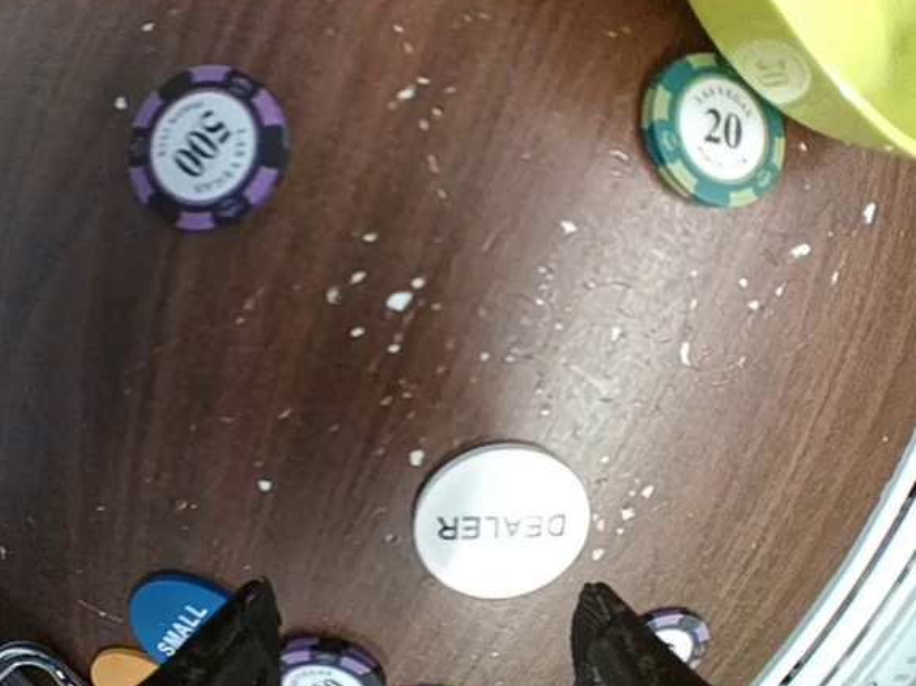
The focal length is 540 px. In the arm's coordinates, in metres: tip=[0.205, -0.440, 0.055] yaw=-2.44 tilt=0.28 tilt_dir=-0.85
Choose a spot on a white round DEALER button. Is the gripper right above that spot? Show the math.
White round DEALER button: pixel (503, 514)
Going straight down, the gripper lands at: (425, 515)
Error right in the picture ≈ 0.020 m
Error up in the picture ≈ 0.001 m
Picture right, in the arm's axes = (cos(yaw), sin(yaw)) = (cos(-2.44), sin(-2.44)) = (-0.764, -0.645)
Picture up, in the arm's axes = (-sin(yaw), cos(yaw)) = (0.645, -0.764)
Move = error right × picture right + error up × picture up = 0.020 × (-0.764, -0.645) + 0.001 × (0.645, -0.764) = (-0.015, -0.014) m
New position = tip + move = (0.205, -0.440) + (-0.015, -0.014) = (0.190, -0.454) m
Length of the move = √((-0.015)² + (-0.014)²) = 0.021 m
Lined up (within 0.02 m)? 0.021 ≥ 0.02, so no
